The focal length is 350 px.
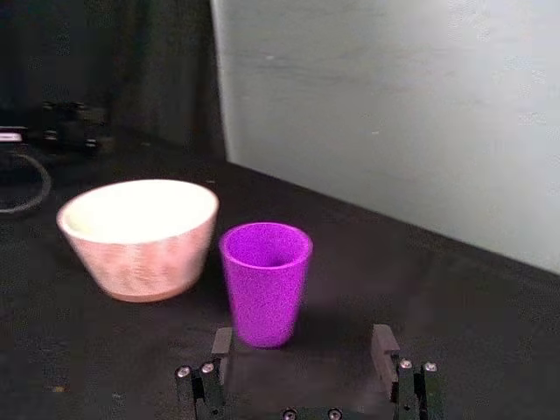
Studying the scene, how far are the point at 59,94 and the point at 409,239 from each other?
0.85 m

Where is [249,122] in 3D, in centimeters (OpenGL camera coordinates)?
(-8.7, 26.0, -101.3)

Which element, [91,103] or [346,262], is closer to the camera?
[346,262]

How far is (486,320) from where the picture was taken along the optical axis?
12.23 inches

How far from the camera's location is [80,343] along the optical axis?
0.880ft

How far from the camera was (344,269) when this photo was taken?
1.235ft

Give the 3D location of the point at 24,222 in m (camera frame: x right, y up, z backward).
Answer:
(-0.327, -0.016, -0.437)

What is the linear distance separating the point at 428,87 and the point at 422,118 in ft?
0.20

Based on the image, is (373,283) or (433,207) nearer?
(373,283)

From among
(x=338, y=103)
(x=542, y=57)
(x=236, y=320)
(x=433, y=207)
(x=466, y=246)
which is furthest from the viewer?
(x=338, y=103)

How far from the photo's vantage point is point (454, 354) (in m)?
0.28

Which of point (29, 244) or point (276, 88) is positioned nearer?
point (29, 244)

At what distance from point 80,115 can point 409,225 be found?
18.58 inches

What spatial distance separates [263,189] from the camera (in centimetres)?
54.9

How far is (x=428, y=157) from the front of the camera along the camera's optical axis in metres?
0.72

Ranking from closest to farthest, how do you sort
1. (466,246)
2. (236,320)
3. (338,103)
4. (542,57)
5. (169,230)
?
(236,320) < (169,230) < (466,246) < (542,57) < (338,103)

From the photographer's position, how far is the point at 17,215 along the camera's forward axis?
0.45m

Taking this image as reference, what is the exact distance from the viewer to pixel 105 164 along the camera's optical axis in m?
0.64

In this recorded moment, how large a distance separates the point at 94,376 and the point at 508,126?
708 mm

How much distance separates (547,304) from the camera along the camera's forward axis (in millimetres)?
330

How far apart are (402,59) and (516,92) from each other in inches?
8.50

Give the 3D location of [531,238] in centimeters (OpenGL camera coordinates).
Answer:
(47.7, -5.3, -64.6)

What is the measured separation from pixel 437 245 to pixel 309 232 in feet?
0.52
